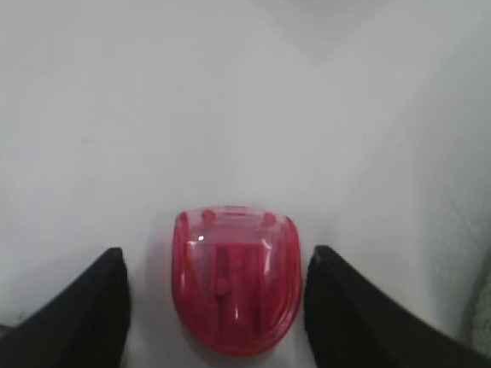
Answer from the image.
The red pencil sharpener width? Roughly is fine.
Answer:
approx. 4 cm
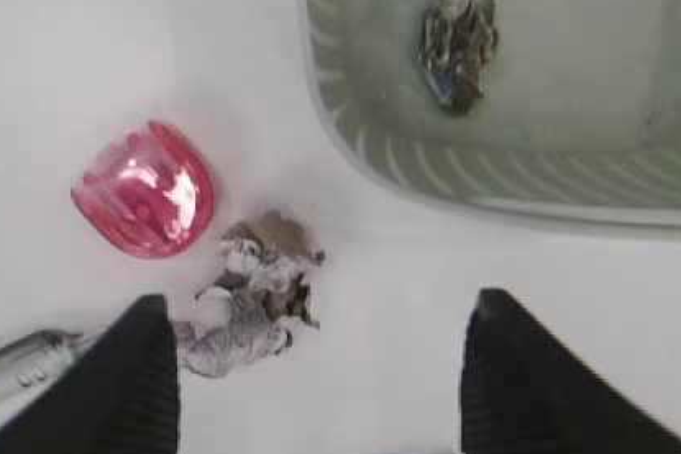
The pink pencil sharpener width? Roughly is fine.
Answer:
approx. 4 cm
